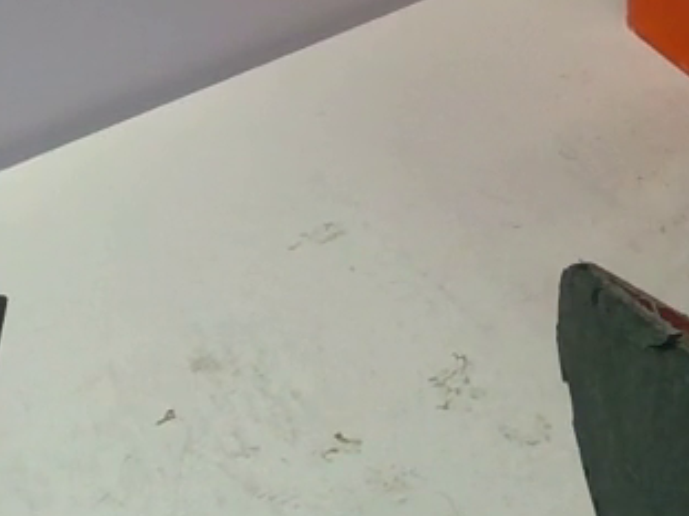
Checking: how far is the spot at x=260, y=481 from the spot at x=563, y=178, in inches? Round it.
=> 11 in
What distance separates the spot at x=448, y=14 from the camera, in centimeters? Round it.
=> 79 cm
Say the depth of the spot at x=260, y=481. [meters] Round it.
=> 0.48 m
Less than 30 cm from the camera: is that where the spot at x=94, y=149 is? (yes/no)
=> No
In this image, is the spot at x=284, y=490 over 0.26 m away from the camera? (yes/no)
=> Yes
